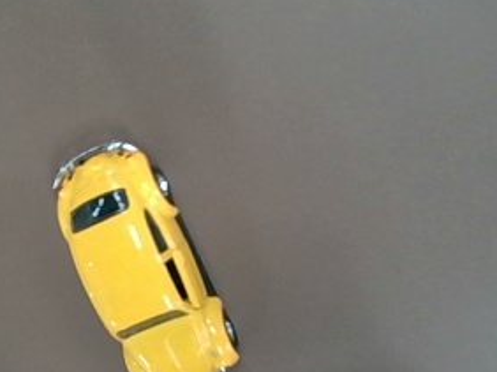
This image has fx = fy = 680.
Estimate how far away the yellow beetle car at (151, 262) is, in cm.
27.4
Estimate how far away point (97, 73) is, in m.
0.283
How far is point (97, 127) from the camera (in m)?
0.289
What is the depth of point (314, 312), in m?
0.290
